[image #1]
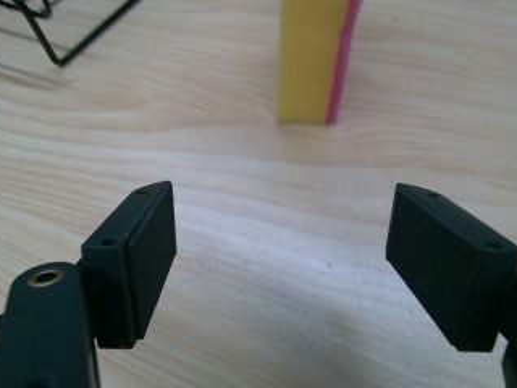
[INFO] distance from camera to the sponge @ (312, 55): 14.6 centimeters.
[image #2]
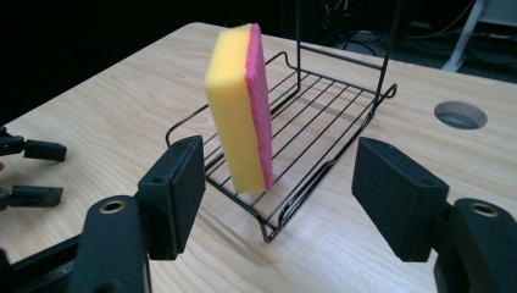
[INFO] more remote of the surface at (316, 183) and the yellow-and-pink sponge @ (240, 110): The surface at (316, 183).
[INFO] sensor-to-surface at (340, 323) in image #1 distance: 12.9 centimeters.
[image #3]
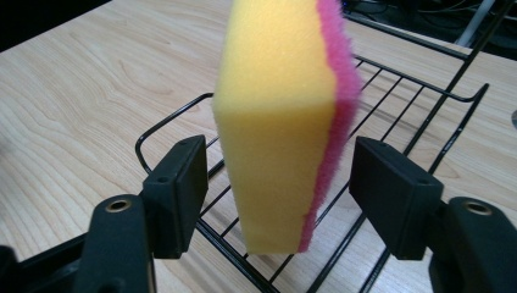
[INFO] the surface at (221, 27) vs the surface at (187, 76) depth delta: 5.8 centimeters.
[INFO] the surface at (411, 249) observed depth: 7.8 centimeters.
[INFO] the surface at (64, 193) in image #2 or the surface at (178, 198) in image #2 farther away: The surface at (64, 193) in image #2.
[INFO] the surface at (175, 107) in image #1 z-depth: 19.3 centimeters.
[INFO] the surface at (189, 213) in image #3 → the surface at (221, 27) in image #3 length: 32.1 centimeters.
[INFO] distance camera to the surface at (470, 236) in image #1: 7.2 centimeters.
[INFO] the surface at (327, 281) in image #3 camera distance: 15.9 centimeters.
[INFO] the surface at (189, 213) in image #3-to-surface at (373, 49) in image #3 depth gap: 21.4 centimeters.
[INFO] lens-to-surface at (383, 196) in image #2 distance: 8.3 centimeters.
